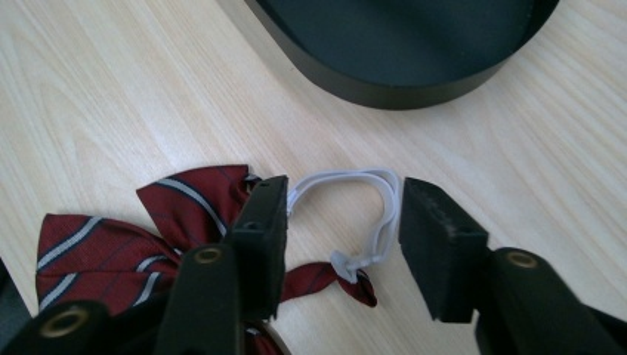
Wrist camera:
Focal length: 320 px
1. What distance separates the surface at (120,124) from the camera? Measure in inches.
7.3 in
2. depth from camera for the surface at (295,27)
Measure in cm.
18.7 cm
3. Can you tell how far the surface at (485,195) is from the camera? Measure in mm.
167 mm
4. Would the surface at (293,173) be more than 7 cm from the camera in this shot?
yep
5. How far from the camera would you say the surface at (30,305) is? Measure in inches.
6.8 in
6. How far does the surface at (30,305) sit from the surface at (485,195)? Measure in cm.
25.1 cm
